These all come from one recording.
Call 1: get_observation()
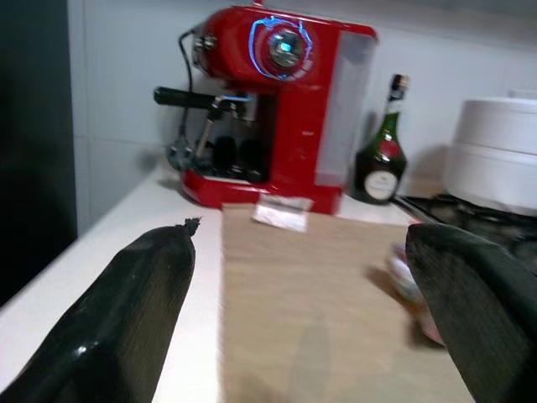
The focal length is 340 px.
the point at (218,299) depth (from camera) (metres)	0.277
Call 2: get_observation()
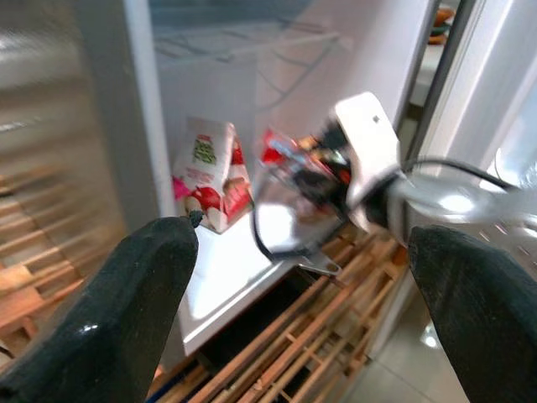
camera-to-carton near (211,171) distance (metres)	0.353
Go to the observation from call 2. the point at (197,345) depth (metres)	0.298
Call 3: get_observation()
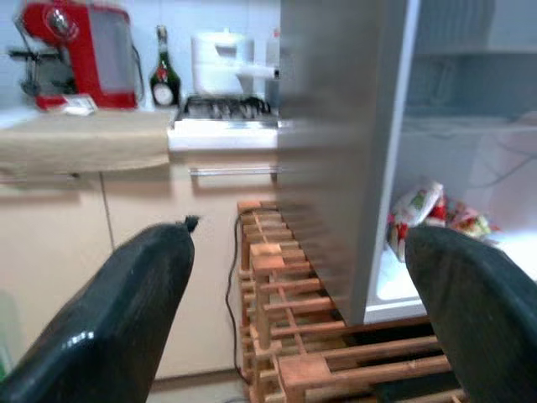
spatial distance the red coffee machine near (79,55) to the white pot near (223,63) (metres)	0.382
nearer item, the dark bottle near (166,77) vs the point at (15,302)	point at (15,302)
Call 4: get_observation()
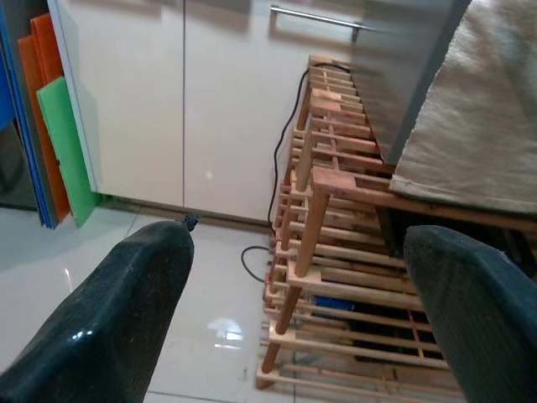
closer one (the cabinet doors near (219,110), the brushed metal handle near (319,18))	brushed metal handle
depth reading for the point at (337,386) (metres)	0.824
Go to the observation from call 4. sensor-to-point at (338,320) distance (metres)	0.859
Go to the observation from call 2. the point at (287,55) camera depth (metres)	0.512
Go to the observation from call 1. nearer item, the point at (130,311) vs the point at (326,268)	point at (130,311)
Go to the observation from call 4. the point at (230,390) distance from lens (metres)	0.801
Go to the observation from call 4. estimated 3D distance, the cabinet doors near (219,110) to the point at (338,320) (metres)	0.613
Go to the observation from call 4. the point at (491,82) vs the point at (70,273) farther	point at (70,273)
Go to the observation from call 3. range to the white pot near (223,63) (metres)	0.954
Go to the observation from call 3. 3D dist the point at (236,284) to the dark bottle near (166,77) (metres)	0.677
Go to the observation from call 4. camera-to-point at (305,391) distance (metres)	0.824
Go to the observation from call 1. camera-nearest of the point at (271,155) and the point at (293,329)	point at (293,329)
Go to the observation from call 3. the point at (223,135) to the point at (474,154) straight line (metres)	0.488
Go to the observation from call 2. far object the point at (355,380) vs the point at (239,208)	point at (355,380)
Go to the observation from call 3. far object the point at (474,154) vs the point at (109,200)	point at (109,200)
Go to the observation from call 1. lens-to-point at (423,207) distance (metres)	0.626
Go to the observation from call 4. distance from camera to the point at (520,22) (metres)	0.280
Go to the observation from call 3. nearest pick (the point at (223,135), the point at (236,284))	point at (223,135)
